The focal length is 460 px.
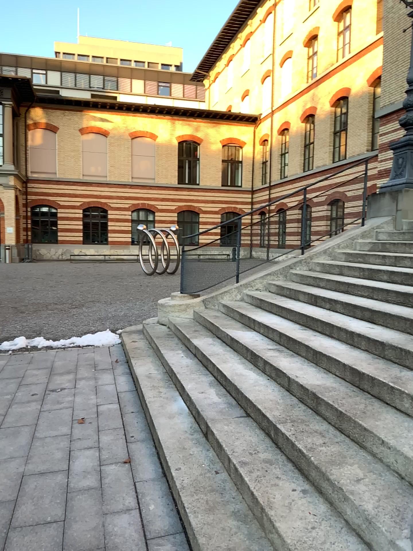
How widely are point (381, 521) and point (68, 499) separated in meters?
1.86

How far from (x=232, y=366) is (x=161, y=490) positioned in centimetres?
147

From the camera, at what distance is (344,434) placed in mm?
2703

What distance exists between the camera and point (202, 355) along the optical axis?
4918mm

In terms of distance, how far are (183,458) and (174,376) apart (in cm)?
161

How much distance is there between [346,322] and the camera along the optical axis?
4012 mm

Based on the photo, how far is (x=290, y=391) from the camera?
11.4ft

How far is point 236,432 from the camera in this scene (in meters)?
3.08

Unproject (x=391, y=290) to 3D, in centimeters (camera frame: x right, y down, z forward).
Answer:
(178, 20, 438)

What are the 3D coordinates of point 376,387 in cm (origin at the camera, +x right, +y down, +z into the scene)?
(111, 76, 295)

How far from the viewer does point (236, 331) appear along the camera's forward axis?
4.95 metres

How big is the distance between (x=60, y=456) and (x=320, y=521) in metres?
2.05

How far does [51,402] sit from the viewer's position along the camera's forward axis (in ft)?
14.6

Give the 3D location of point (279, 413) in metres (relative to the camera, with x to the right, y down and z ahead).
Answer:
(0.49, 0.95, 3.03)

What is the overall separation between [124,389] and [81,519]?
2085 mm

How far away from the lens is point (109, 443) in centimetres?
357

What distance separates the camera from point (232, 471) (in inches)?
107
